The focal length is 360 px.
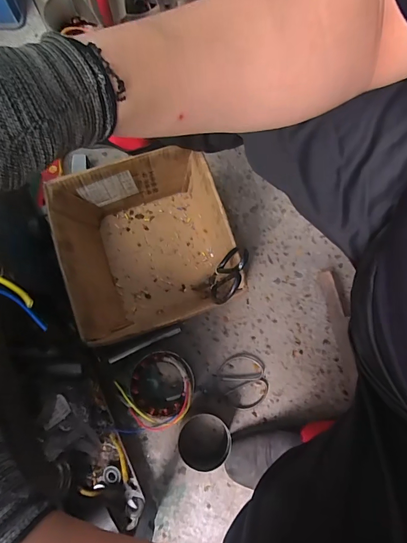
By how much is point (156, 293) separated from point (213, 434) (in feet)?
0.958

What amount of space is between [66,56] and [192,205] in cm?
60.3

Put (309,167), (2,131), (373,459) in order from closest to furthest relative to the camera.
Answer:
(2,131) → (373,459) → (309,167)

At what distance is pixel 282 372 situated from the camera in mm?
709

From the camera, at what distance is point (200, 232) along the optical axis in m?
0.763

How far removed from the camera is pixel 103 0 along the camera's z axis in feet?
2.389

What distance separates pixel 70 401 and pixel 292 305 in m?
0.460

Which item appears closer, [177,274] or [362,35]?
[362,35]

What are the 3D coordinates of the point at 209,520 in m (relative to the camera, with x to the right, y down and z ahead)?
(0.011, 0.453, 0.652)

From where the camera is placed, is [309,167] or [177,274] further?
[177,274]

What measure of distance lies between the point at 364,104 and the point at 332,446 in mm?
324

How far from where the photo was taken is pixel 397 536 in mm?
265

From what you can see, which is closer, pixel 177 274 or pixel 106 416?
pixel 106 416

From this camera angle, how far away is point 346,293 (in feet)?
2.463

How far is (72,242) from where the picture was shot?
637 mm

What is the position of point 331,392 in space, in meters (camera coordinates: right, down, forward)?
(0.252, 0.238, 0.703)

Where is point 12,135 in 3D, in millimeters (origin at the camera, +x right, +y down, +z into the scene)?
(-84, -60, 157)

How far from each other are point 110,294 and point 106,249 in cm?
11.0

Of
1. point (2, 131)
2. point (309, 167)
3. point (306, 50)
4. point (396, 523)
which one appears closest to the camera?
point (2, 131)

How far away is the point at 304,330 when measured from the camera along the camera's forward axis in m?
0.733

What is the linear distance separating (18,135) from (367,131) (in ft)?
1.048

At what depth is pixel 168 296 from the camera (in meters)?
0.729

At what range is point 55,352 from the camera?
639mm
